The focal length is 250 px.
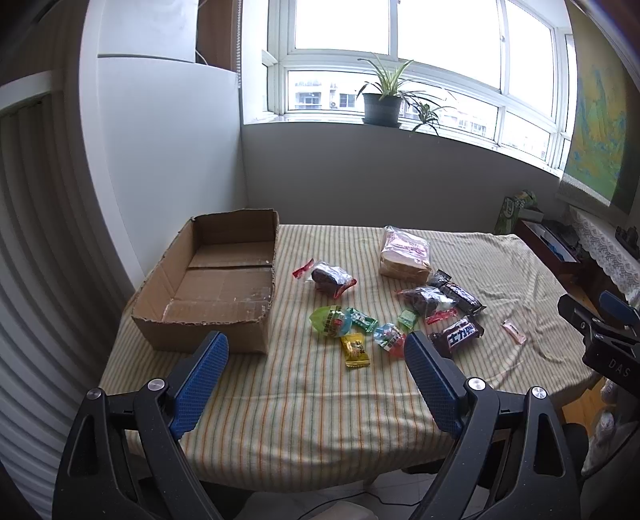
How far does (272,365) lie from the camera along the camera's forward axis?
248 mm

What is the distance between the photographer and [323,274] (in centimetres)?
33.1

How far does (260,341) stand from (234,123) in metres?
0.719

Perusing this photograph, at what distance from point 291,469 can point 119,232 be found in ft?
1.172

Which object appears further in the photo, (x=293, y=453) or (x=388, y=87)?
(x=388, y=87)

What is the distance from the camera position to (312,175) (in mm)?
836

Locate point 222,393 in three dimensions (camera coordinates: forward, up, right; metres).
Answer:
(0.216, -0.131, -0.096)

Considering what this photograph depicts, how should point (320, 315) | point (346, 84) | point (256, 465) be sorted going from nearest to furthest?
point (256, 465)
point (320, 315)
point (346, 84)

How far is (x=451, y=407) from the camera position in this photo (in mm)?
61

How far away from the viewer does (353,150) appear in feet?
2.546

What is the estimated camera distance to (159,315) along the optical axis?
275 millimetres

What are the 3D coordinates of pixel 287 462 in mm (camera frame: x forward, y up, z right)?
(165, -173, -25)

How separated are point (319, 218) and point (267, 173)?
262 mm

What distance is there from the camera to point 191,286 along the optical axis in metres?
0.343

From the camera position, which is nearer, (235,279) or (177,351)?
(177,351)

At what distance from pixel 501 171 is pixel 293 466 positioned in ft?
3.755

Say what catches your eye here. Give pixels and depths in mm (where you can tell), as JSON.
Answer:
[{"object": "small green sweet", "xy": [407, 319], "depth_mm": 296}, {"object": "yellow candy", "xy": [355, 351], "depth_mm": 255}, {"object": "tabletop", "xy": [304, 420], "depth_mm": 198}, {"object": "brown chocolate bar", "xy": [458, 335], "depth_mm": 255}, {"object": "green candy pouch", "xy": [330, 320], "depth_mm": 281}, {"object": "open cardboard box", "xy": [208, 320]}]

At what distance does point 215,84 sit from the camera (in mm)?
489
